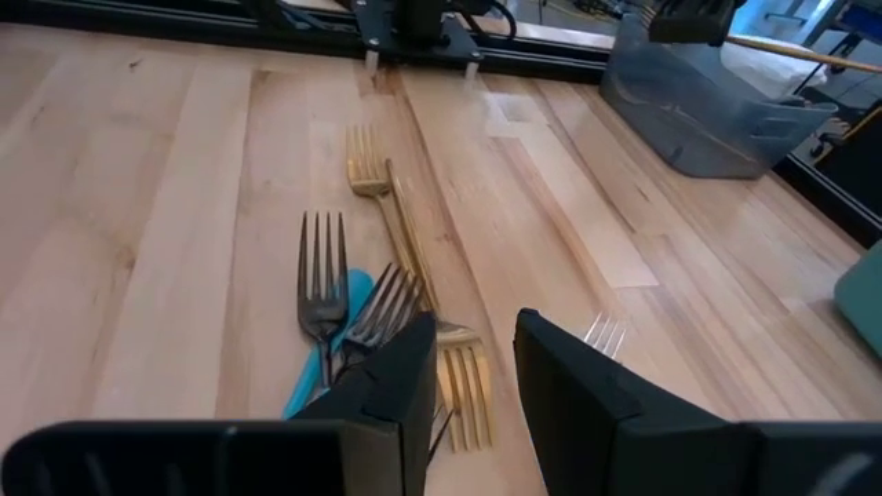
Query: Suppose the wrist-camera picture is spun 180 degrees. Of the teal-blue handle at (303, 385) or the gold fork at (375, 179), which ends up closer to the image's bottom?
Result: the gold fork
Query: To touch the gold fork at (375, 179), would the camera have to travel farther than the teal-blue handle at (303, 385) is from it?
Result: yes
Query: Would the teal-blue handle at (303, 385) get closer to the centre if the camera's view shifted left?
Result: yes
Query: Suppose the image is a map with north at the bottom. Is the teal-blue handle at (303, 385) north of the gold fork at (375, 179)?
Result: yes
